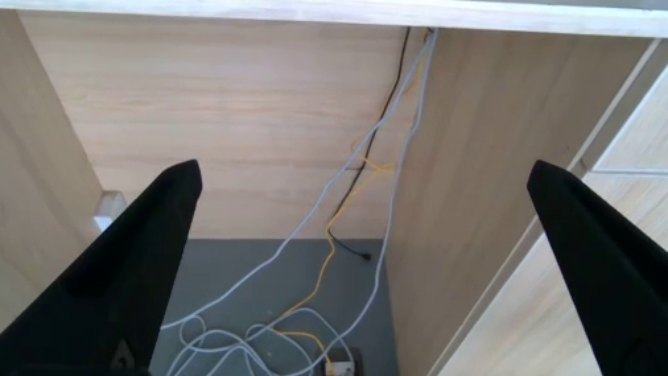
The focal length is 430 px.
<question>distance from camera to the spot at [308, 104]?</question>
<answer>about 93.3 centimeters</answer>
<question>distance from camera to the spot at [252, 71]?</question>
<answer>about 87.2 centimeters</answer>
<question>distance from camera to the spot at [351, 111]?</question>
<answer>about 94.6 centimeters</answer>
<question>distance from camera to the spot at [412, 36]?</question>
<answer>about 81.6 centimeters</answer>
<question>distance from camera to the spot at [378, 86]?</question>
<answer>about 90.0 centimeters</answer>
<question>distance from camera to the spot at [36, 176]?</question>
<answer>about 83.6 centimeters</answer>
